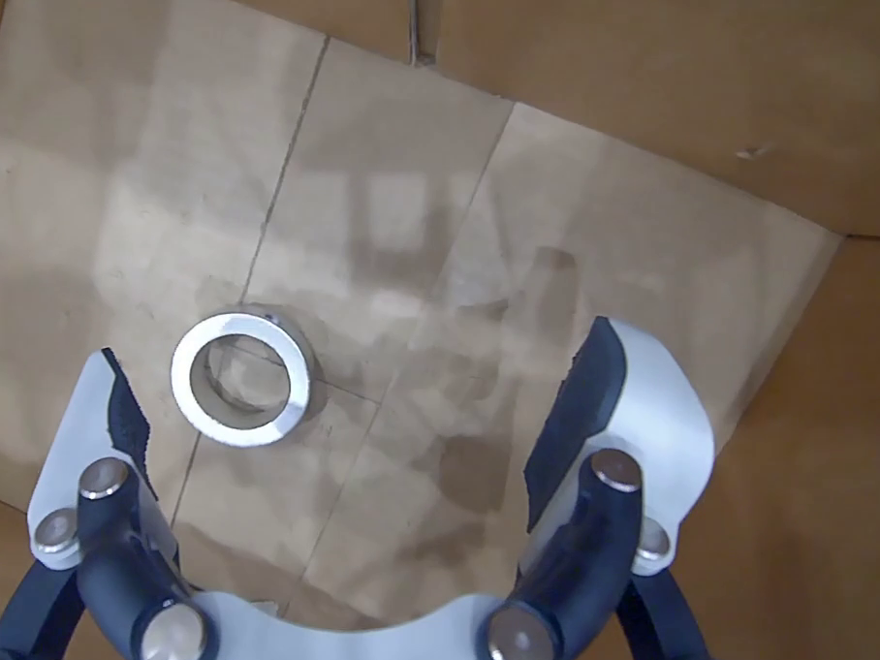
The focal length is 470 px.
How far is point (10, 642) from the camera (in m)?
0.070
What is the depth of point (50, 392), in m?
0.187
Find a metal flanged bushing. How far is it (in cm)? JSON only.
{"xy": [218, 418], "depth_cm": 16.9}
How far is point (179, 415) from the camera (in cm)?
18.3
